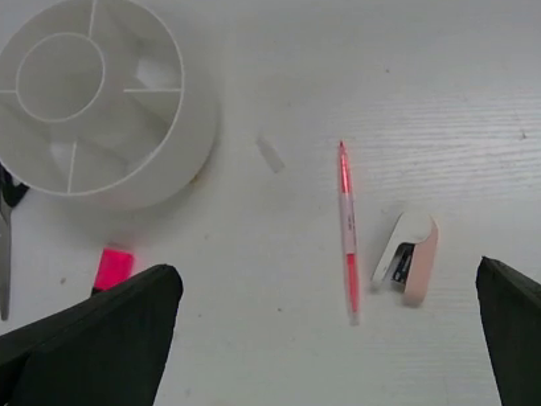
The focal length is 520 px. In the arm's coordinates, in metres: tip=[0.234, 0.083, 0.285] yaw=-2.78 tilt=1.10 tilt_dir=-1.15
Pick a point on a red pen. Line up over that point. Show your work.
Red pen: at (347, 201)
Going straight down, the gripper lands at: (378, 306)
Gap right in the picture ≈ -0.022 m
Gap up in the picture ≈ 0.082 m
Picture right, in the arm's axes = (cos(yaw), sin(yaw)) = (cos(-2.78), sin(-2.78)) = (-0.935, -0.354)
Picture up, in the arm's axes = (-sin(yaw), cos(yaw)) = (0.354, -0.935)
Move = gap right × picture right + gap up × picture up = -0.022 × (-0.935, -0.354) + 0.082 × (0.354, -0.935) = (0.050, -0.069) m
Goal = tip + move = (0.234, 0.083) + (0.050, -0.069) = (0.284, 0.014) m
Length of the move = √(0.050² + (-0.069)²) = 0.085 m
Already lined up (within 0.02 m)? 0.085 ≥ 0.02, so no
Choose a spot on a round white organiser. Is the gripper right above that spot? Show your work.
Round white organiser: at (97, 119)
Going straight down, the gripper lands at: (378, 306)
Gap right in the picture ≈ -0.177 m
Gap up in the picture ≈ 0.119 m
Picture right, in the arm's axes = (cos(yaw), sin(yaw)) = (cos(-2.78), sin(-2.78)) = (-0.935, -0.354)
Picture up, in the arm's axes = (-sin(yaw), cos(yaw)) = (0.354, -0.935)
Move = gap right × picture right + gap up × picture up = -0.177 × (-0.935, -0.354) + 0.119 × (0.354, -0.935) = (0.208, -0.049) m
Goal = tip + move = (0.234, 0.083) + (0.208, -0.049) = (0.442, 0.034) m
Length of the move = √(0.208² + (-0.049)²) = 0.214 m
Lined up (within 0.02 m)? 0.214 ≥ 0.02, so no
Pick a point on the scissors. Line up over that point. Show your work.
Scissors: at (0, 195)
Going straight down, the gripper lands at: (378, 306)
Gap right in the picture ≈ -0.325 m
Gap up in the picture ≈ 0.097 m
Picture right, in the arm's axes = (cos(yaw), sin(yaw)) = (cos(-2.78), sin(-2.78)) = (-0.935, -0.354)
Picture up, in the arm's axes = (-sin(yaw), cos(yaw)) = (0.354, -0.935)
Move = gap right × picture right + gap up × picture up = -0.325 × (-0.935, -0.354) + 0.097 × (0.354, -0.935) = (0.338, 0.024) m
Goal = tip + move = (0.234, 0.083) + (0.338, 0.024) = (0.572, 0.107) m
Length of the move = √(0.338² + 0.024²) = 0.339 m
Already lined up (within 0.02 m)? 0.339 ≥ 0.02, so no
